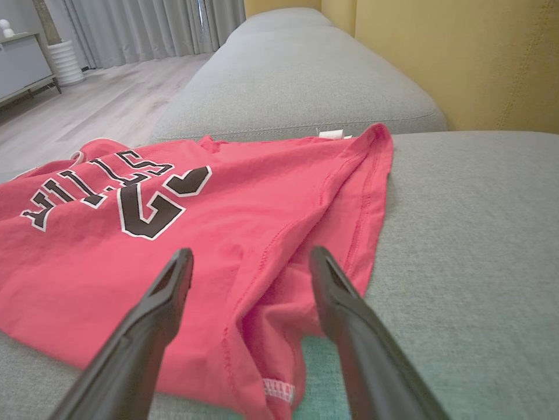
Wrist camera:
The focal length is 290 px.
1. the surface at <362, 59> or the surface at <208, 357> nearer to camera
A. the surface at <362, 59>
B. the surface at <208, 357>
B. the surface at <208, 357>
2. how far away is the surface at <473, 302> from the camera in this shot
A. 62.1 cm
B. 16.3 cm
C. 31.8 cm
B. 16.3 cm
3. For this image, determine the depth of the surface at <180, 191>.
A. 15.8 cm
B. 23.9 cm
B. 23.9 cm
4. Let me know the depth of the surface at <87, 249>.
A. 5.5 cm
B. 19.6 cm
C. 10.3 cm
B. 19.6 cm
